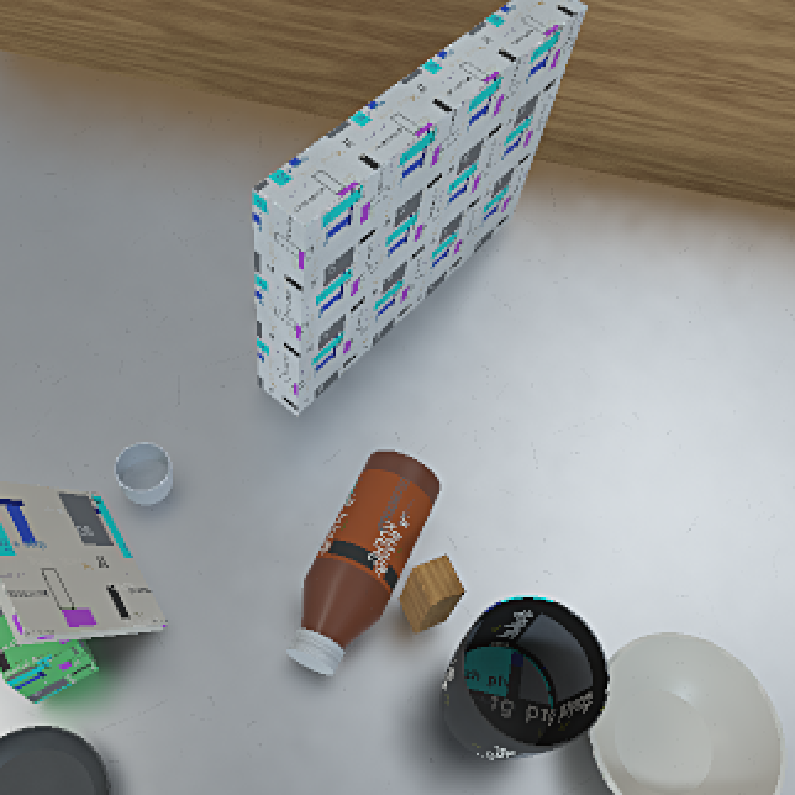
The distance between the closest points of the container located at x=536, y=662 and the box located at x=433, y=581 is 0.018 metres.
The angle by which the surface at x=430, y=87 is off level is 0°.
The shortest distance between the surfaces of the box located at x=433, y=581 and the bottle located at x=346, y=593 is 0.005 metres.
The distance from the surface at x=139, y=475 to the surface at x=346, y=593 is 0.165 metres.
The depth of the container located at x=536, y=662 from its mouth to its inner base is 0.082 metres.
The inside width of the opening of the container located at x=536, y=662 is 0.075 metres.
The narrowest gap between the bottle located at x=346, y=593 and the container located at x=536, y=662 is 0.047 metres.
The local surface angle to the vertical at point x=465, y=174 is 0°.
